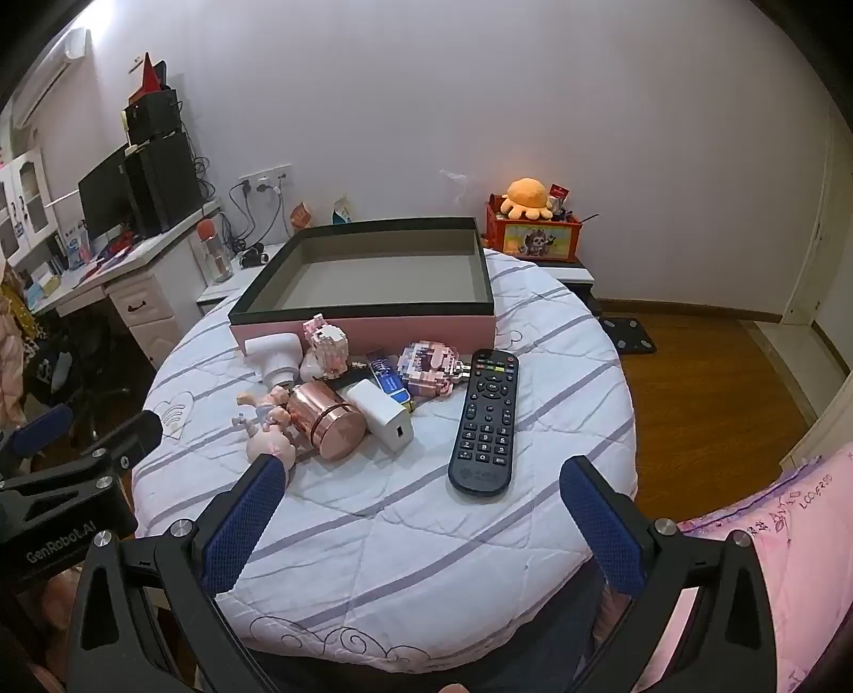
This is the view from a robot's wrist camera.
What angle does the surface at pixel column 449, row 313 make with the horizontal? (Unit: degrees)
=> 79
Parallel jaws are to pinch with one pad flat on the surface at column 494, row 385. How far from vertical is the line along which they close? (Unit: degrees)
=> 3
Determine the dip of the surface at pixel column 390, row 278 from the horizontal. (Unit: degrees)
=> 1
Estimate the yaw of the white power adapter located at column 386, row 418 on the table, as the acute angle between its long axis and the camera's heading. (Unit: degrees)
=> 45
